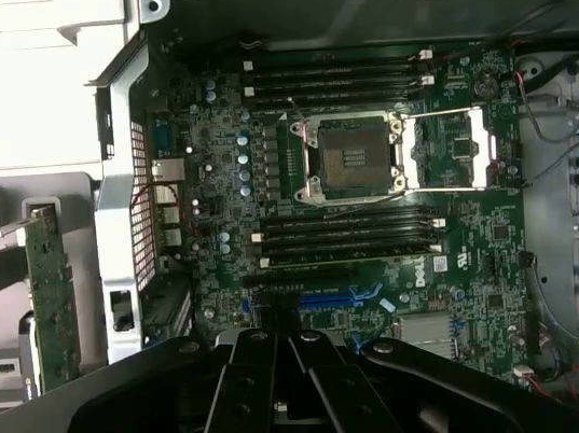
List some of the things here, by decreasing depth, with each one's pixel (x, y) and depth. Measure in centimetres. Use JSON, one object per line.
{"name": "green circuit board", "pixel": [462, 297], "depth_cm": 35.3}
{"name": "black memory slot", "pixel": [335, 274], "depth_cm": 35.2}
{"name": "black memory slot", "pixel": [316, 236], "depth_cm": 35.1}
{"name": "black memory slot", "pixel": [404, 249], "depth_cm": 35.0}
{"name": "green circuit board", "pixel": [50, 270], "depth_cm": 30.9}

